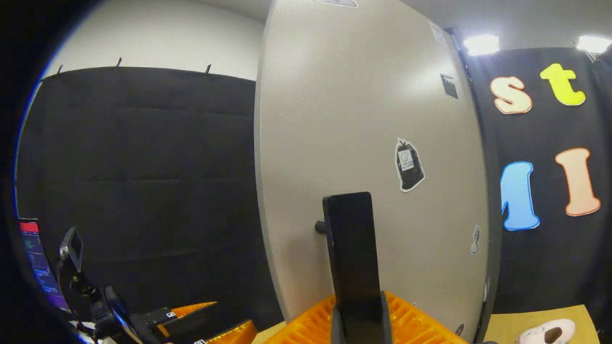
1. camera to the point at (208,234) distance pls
around 0.866 meters
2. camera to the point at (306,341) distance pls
around 0.083 meters
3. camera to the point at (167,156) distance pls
around 0.828 meters
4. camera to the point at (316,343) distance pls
around 0.081 meters
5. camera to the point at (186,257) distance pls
around 0.785 meters
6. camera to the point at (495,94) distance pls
around 0.666 meters
